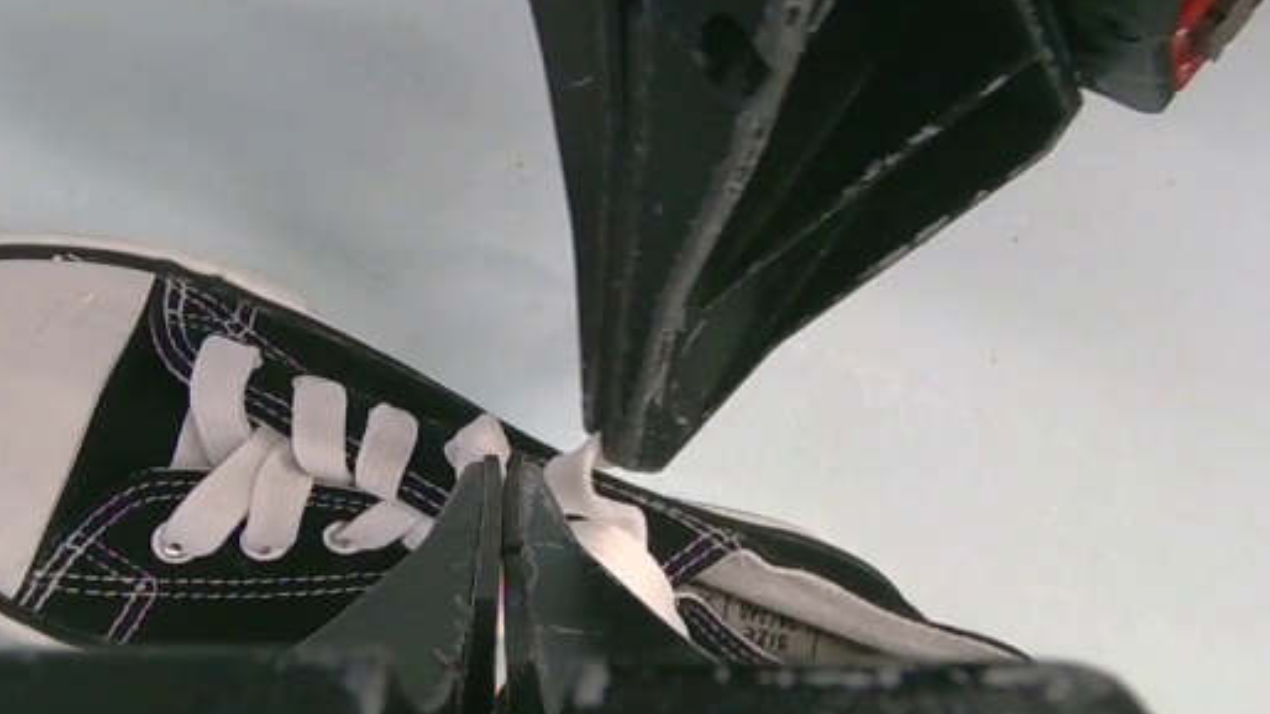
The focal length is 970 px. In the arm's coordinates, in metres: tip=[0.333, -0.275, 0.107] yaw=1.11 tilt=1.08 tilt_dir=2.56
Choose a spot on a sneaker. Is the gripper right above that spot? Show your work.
Sneaker: pixel (117, 443)
Spot straight below the gripper: (426, 514)
Gap right in the image ≈ -0.066 m
Gap up in the image ≈ 0.012 m
Image right, in the arm's axes = (cos(yaw), sin(yaw)) = (cos(1.11), sin(1.11)) = (0.445, 0.896)
Image up, in the arm's axes = (-sin(yaw), cos(yaw)) = (-0.896, 0.445)
Move = gap right * image right + gap up * image up = -0.066 * (0.445, 0.896) + 0.012 * (-0.896, 0.445) = (-0.040, -0.054) m
Goal = tip + move = (0.333, -0.275) + (-0.040, -0.054) = (0.293, -0.329) m
Length of the move = sqrt((-0.040)^2 + (-0.054)^2) = 0.067 m
Lined up (within 0.02 m)? 0.067 >= 0.02, so no
